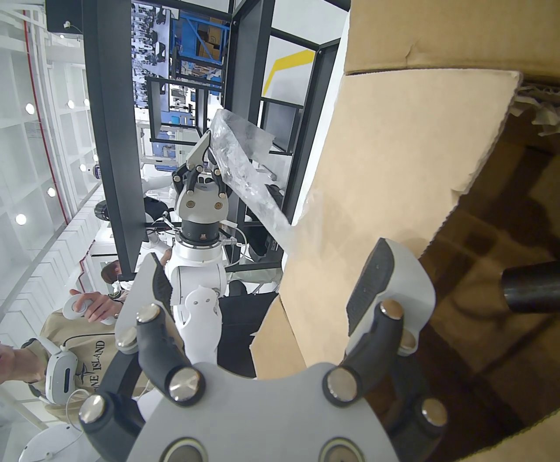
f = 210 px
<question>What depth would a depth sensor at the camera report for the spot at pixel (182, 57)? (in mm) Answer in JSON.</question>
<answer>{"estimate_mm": 2907}</answer>
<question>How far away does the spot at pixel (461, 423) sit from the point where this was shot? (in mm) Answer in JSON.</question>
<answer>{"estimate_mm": 182}</answer>
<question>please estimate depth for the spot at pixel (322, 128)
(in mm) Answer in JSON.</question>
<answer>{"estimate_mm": 432}</answer>
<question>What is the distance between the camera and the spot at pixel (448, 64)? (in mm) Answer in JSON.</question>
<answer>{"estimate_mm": 83}</answer>
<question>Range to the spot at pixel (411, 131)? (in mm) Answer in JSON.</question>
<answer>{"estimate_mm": 103}</answer>
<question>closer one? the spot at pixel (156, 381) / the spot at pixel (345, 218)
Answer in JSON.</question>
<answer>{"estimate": "spot at pixel (156, 381)"}</answer>
